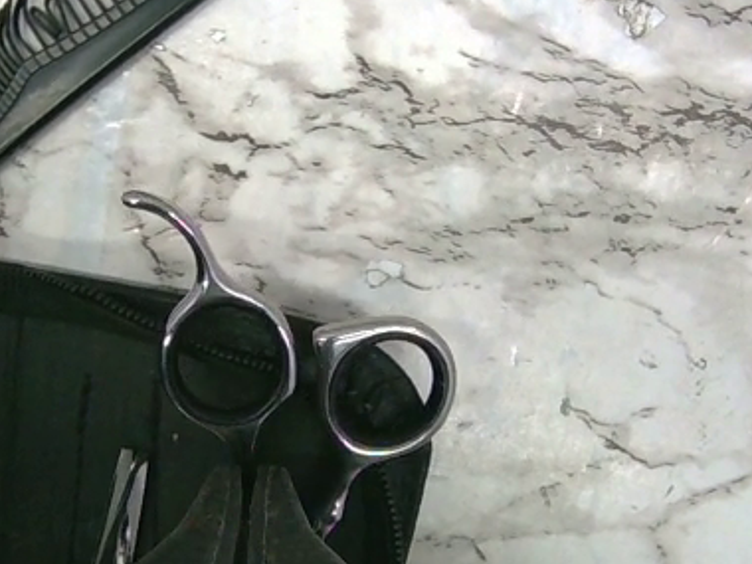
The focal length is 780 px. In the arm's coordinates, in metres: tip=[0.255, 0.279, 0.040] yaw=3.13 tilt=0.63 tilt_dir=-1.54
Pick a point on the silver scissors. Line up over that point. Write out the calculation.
Silver scissors: at (335, 343)
Spot straight below the gripper: (262, 444)
Offset right in the picture: about 0.016 m
Offset up in the picture: about 0.027 m
Picture right, in the arm's axes = (cos(yaw), sin(yaw)) = (cos(3.13), sin(3.13)) = (-1.000, 0.012)
Picture up, in the arm's axes = (-sin(yaw), cos(yaw)) = (-0.012, -1.000)
Move = offset right * picture right + offset up * picture up = 0.016 * (-1.000, 0.012) + 0.027 * (-0.012, -1.000) = (-0.016, -0.027) m
New position = tip + move = (0.255, 0.279) + (-0.016, -0.027) = (0.239, 0.252) m
Distance to move = sqrt((-0.016)^2 + (-0.027)^2) = 0.031 m
Already lined up (within 0.02 m)? 0.031 >= 0.02, so no
